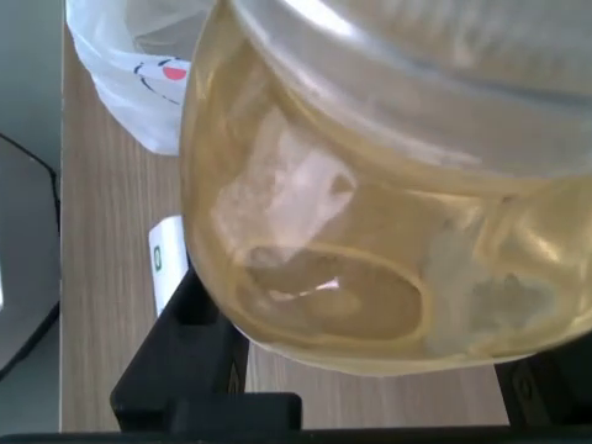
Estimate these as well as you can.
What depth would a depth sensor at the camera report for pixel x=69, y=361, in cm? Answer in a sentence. The estimated depth of pixel x=69, y=361 from the camera is 28.2 cm.
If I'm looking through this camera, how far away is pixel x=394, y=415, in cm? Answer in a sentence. Seen from the camera, pixel x=394, y=415 lies at a depth of 38.6 cm.
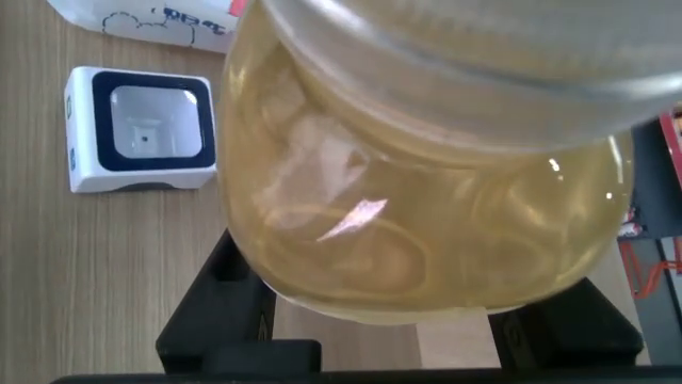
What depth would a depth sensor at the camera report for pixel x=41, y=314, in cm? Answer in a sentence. The estimated depth of pixel x=41, y=314 from the camera is 26.7 cm.
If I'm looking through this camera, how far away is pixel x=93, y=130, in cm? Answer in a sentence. Seen from the camera, pixel x=93, y=130 lies at a depth of 26.7 cm.
